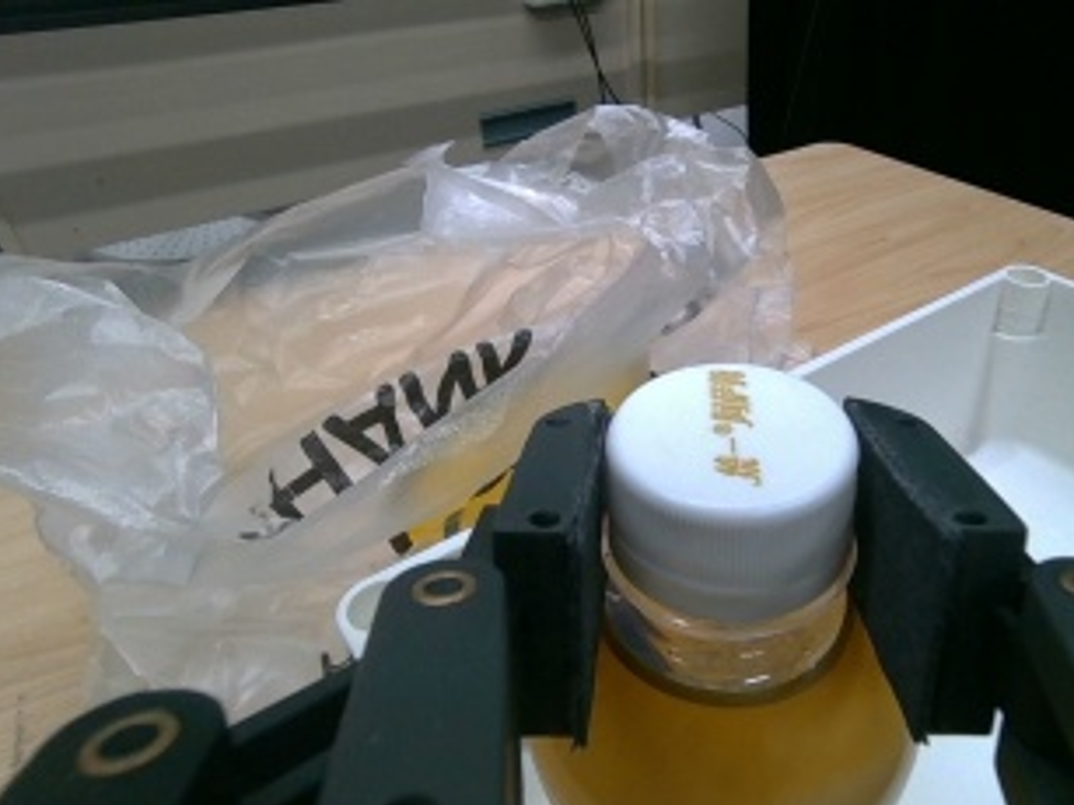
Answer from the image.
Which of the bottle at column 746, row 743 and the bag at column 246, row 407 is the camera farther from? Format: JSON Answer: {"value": "bag"}
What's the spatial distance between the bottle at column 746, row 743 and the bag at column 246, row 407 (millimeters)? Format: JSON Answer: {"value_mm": 319}
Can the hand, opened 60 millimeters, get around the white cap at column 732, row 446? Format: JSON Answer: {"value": true}
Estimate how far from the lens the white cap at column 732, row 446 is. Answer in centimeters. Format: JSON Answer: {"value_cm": 8}
